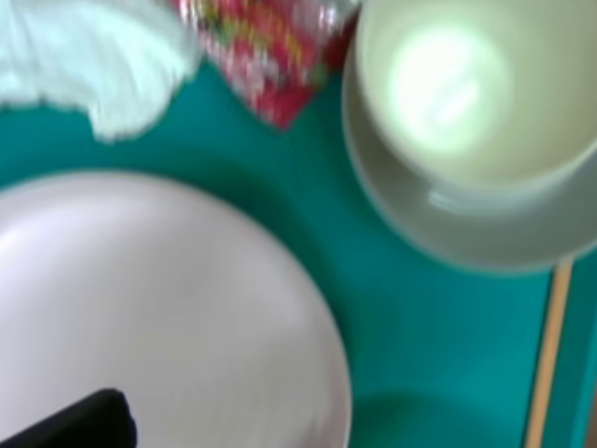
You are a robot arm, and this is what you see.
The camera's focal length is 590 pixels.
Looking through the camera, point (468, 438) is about 25.8cm away.
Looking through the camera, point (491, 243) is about 20.8cm away.
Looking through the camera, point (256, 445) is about 26.1cm away.
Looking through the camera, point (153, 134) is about 25.5cm away.
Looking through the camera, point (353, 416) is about 26.2cm away.
